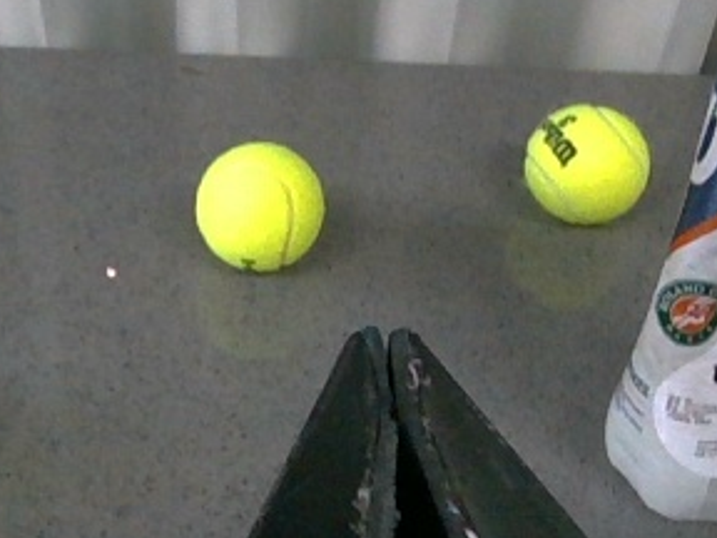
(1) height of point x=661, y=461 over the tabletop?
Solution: 3.6 cm
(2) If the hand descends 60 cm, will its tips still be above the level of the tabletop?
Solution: no
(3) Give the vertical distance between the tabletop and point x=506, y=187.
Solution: 0.0 cm
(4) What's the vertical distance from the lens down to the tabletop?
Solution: 33.5 cm
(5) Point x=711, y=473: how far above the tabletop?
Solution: 3.7 cm
